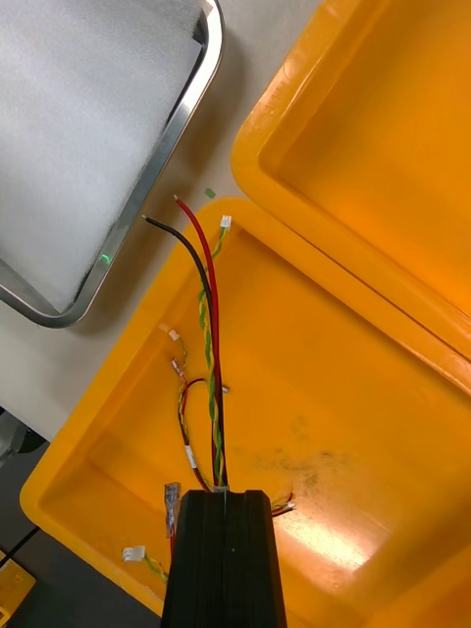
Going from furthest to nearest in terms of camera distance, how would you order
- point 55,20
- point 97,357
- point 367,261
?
point 97,357
point 55,20
point 367,261

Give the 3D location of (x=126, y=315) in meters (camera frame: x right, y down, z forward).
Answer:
(-0.084, 0.002, 0.322)

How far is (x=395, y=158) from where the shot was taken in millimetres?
252

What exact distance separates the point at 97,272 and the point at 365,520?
0.976ft

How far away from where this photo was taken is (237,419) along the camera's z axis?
322mm

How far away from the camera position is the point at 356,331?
0.936 ft

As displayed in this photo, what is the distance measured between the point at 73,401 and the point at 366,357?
0.852 ft

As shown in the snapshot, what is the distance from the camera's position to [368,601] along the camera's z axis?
0.346 m

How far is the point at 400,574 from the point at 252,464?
162 millimetres

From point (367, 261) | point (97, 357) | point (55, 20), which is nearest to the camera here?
point (367, 261)

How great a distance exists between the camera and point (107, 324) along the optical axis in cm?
32.7

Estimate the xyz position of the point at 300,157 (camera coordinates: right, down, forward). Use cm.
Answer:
(5.0, -10.6, 26.2)

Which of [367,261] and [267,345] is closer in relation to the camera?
[367,261]

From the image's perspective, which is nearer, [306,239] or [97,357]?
[306,239]

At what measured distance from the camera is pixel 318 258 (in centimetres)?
21.5

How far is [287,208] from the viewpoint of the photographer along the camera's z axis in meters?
0.211

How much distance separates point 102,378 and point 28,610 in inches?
74.47

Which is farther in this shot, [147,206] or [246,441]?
[246,441]

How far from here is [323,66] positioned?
195 millimetres

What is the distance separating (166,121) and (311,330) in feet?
0.595

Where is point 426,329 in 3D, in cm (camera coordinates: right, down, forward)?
(11.1, 0.9, 21.5)

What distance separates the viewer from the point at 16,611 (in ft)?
5.170

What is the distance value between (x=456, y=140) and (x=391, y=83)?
2.16 inches
